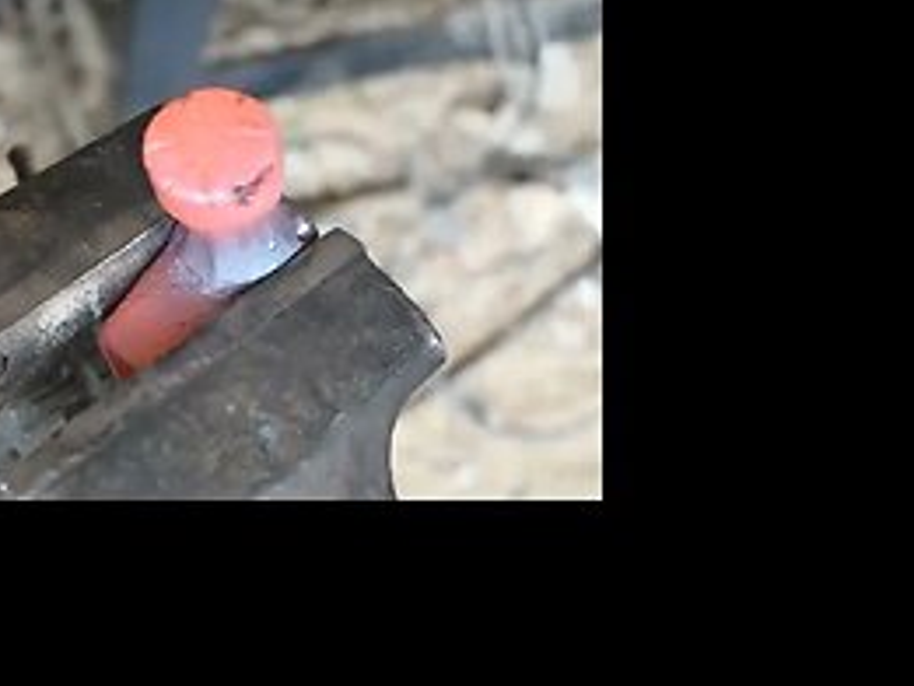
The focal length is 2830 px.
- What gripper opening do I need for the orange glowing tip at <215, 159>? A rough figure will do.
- About 32 millimeters.
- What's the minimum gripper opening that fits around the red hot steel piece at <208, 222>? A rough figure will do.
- About 37 millimeters.
